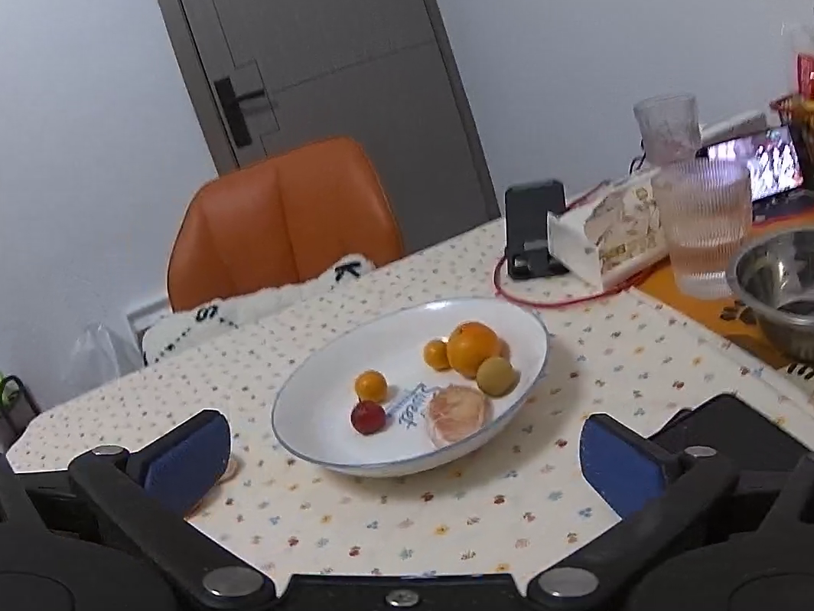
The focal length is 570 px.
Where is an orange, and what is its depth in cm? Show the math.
Position in the image: (472, 343)
Edges: (451, 367), (489, 328)
Size in pixels = √((489 - 451)² + (367 - 328)²) = 54 px
True size ≈ 4.0 cm
Distance = focal length × true size / size in pixels = 570 × 4.0 / 54 = 42.2 cm
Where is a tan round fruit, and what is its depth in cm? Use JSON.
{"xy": [498, 377], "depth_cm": 38.3}
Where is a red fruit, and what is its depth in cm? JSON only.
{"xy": [366, 416], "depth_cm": 39.4}
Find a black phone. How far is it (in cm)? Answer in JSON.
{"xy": [528, 201], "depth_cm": 58.9}
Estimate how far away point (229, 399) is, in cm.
52.8
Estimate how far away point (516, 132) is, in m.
1.67
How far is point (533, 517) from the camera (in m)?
0.28
